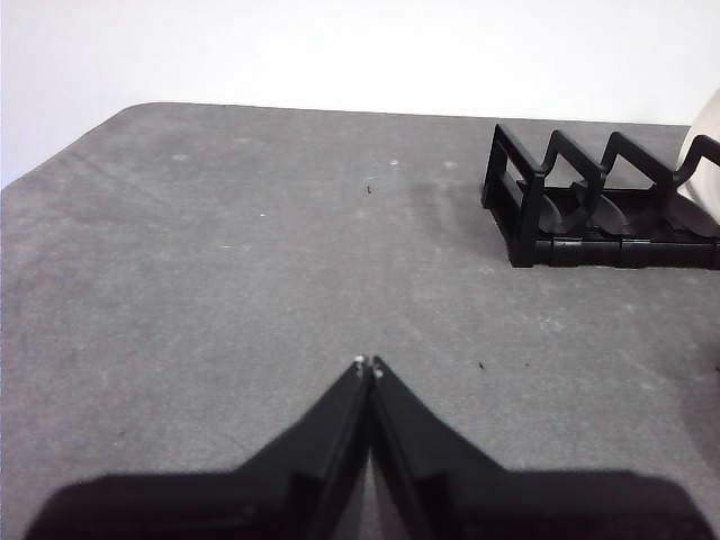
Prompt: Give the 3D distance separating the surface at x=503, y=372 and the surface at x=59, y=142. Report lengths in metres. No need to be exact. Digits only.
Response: 0.73

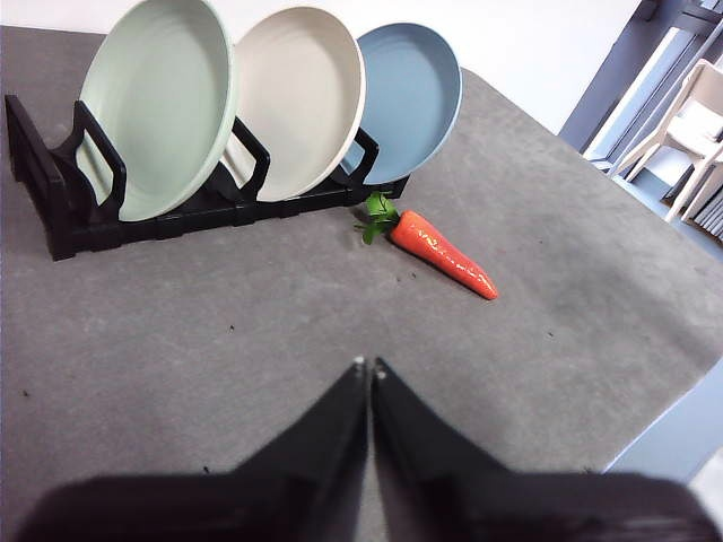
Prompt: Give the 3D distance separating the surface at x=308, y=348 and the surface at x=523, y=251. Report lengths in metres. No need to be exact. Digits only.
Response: 0.37

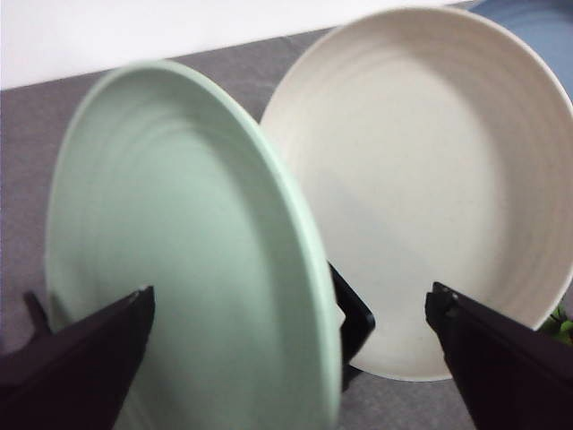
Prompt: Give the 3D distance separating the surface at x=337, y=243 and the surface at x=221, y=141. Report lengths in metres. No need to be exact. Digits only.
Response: 0.13

